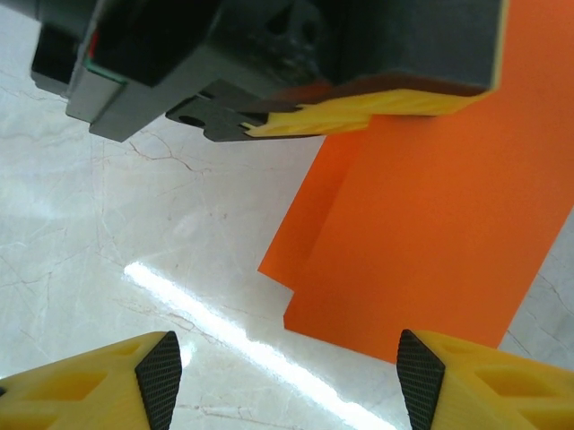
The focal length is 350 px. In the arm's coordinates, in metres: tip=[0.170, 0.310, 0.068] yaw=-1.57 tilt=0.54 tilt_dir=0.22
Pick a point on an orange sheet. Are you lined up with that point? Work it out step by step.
Orange sheet: pixel (429, 237)
Going straight down, the gripper lands at: (304, 310)
Gap right in the image ≈ 0.050 m
Gap up in the image ≈ 0.029 m
Image right, in the arm's axes = (cos(yaw), sin(yaw)) = (cos(-1.57), sin(-1.57)) = (0.001, -1.000)
Image up, in the arm's axes = (-sin(yaw), cos(yaw)) = (1.000, 0.001)
Move = gap right × image right + gap up × image up = 0.050 × (0.001, -1.000) + 0.029 × (1.000, 0.001) = (0.029, -0.050) m
Target = tip + move = (0.170, 0.310) + (0.029, -0.050) = (0.199, 0.260) m
Length of the move = √(0.029² + (-0.050)²) = 0.058 m
Lined up (within 0.02 m)? 0.058 ≥ 0.02, so no
